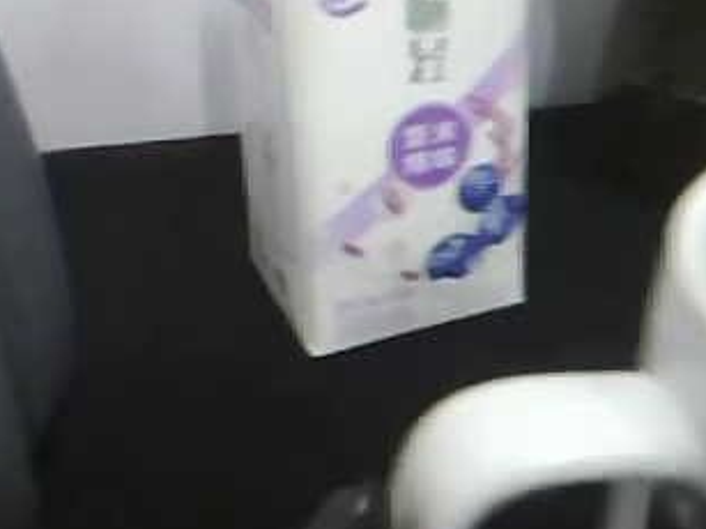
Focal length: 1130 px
So is the surface at (x=3, y=311) further from the camera than 82 millimetres, would you say? Return a boolean.
True
Give me the direct distance from the surface at (x=610, y=304) to the surface at (x=617, y=205). No need to be exact. Spell it out.
Fifty-one millimetres
How long would a straight line from the surface at (x=697, y=88) to the surface at (x=435, y=304) be? No need to be exact. Spell it out.
Ninety-nine millimetres
Give me the range from the camera to the surface at (x=617, y=205). No need to be exact. Spell it out.
Three hundred seven millimetres
Guess how far the surface at (x=610, y=304) is from the lens. No need to be exact. Spell it out.
Two hundred sixty-four millimetres
Are the camera and the surface at (x=624, y=244) more than 400 millimetres apart? Return a boolean.
False
How far would I have to move to get from the surface at (x=378, y=470) to the surface at (x=3, y=311) in a straight line? No need to be exact. Spell it out.
Seventy-three millimetres
